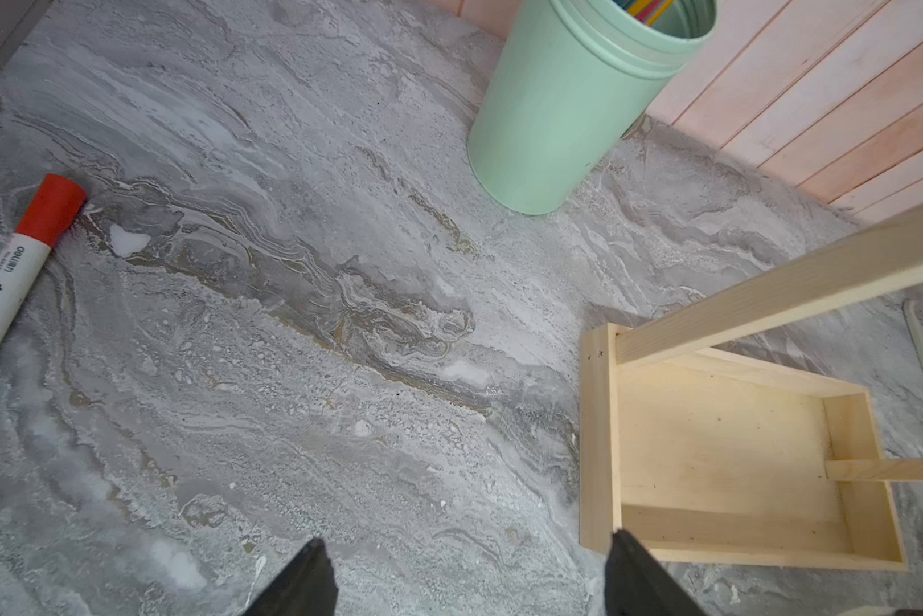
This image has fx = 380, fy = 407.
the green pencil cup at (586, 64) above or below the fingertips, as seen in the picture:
above
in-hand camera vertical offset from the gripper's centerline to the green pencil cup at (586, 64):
0.116 m up
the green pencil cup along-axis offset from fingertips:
0.187 m
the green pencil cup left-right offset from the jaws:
0.065 m right
